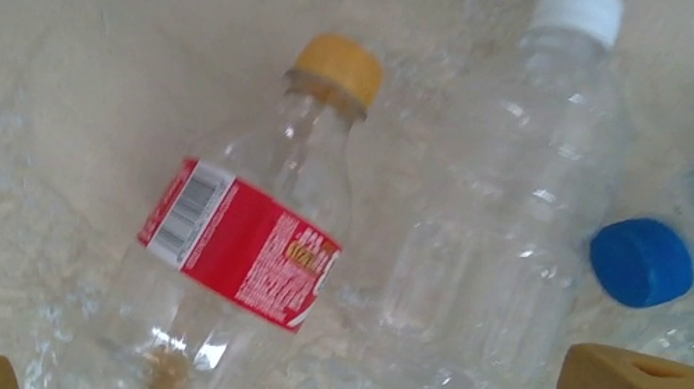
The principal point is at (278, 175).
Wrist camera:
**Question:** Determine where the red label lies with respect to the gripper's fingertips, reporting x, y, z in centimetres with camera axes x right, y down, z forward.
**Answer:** (-1.8, -1.9, 5.9)

